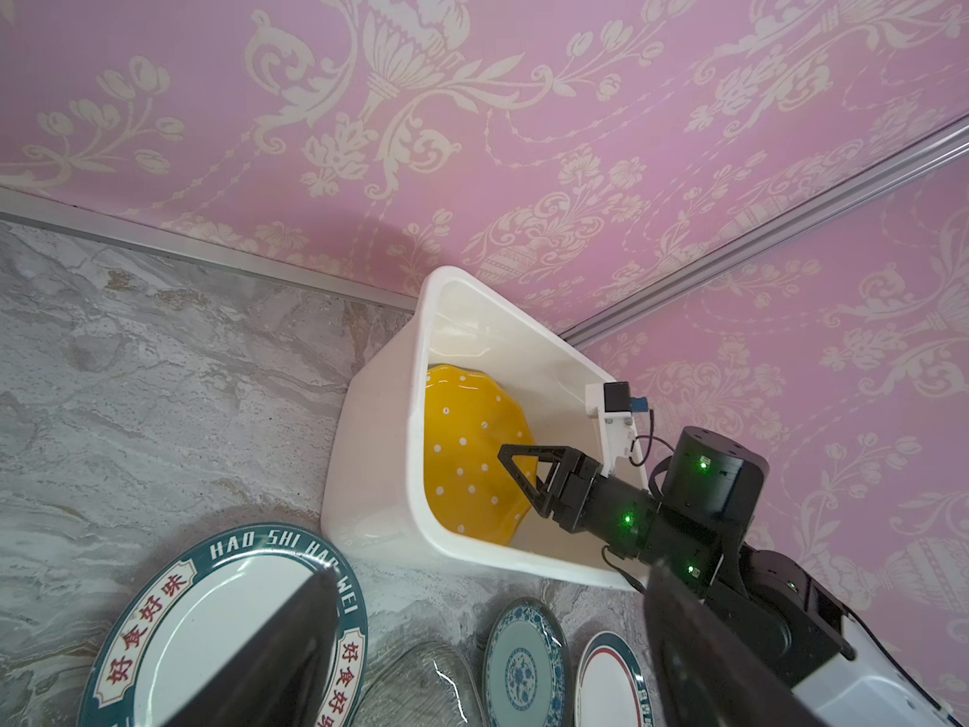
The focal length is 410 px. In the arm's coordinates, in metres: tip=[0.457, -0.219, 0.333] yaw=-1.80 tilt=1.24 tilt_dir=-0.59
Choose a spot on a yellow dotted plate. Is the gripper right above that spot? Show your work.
Yellow dotted plate: at (475, 452)
Where the gripper would land: (162, 639)
Offset right in the image ≈ 0.226 m
Offset up in the image ≈ 0.175 m
Image right, in the arm's axes = (cos(yaw), sin(yaw)) = (cos(-1.80), sin(-1.80)) = (-0.227, -0.974)
Image up, in the arm's axes = (-sin(yaw), cos(yaw)) = (0.974, -0.227)
Move = offset right · image right + offset up · image up = 0.226 · (-0.227, -0.974) + 0.175 · (0.974, -0.227) = (0.119, -0.260) m
Goal = tip + move = (0.457, -0.219) + (0.119, -0.260) = (0.576, -0.479) m
Length of the move = √(0.119² + (-0.260)²) = 0.286 m
Lined up (within 0.02 m)? 0.286 ≥ 0.02, so no
